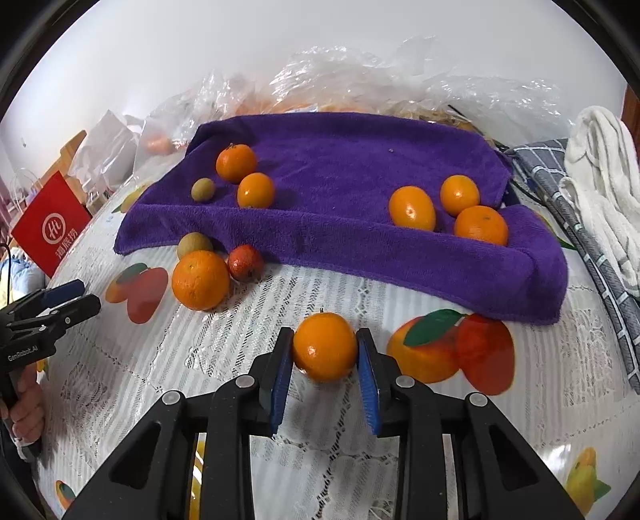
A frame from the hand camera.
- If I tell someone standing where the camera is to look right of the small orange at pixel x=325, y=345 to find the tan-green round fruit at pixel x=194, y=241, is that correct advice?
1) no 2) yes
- 1
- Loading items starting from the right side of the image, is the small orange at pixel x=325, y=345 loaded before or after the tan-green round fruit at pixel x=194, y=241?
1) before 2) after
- 1
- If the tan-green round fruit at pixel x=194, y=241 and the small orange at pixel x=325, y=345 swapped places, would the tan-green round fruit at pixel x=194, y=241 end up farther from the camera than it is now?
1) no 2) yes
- 1
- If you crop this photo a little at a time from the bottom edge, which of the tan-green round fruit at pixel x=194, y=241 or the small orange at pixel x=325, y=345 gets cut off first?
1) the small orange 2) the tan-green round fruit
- 1
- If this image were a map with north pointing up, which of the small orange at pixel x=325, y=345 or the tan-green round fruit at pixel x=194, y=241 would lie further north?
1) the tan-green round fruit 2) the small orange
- 1
